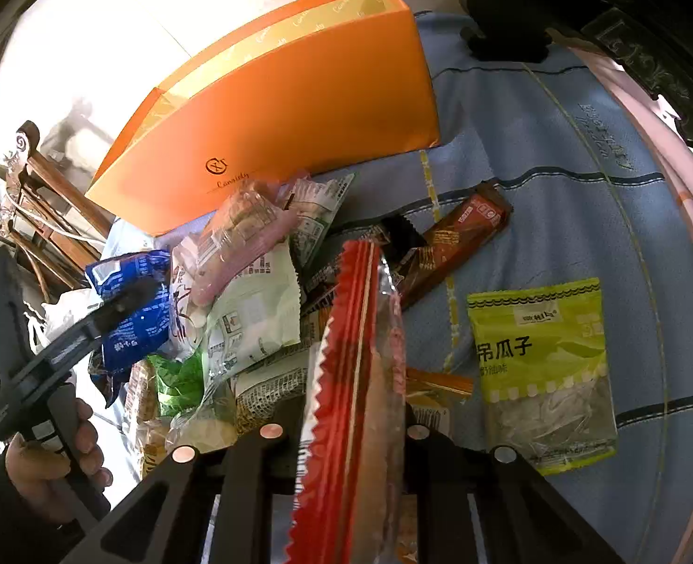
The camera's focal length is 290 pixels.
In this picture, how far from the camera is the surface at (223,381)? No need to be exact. 14 cm
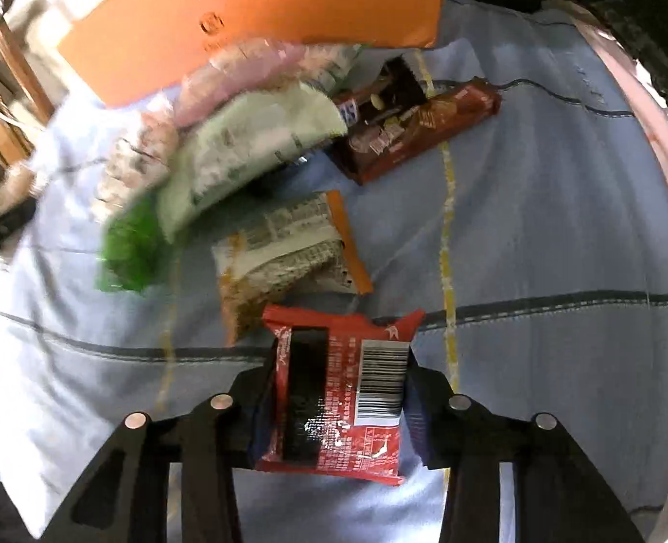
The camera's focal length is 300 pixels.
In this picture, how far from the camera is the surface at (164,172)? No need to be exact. 14 cm
